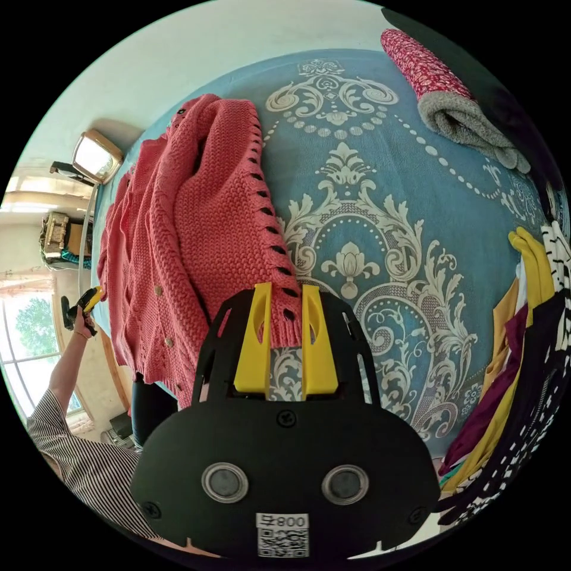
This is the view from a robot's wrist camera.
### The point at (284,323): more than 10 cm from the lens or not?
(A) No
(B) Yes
(B)

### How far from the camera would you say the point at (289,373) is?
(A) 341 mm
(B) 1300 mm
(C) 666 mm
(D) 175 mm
(D)

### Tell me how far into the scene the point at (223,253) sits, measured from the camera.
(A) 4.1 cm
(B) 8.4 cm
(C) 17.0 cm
(C)

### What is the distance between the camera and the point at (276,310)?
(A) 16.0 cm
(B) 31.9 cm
(A)

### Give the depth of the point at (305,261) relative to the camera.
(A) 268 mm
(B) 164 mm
(B)

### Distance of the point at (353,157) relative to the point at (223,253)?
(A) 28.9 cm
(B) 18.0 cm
(B)

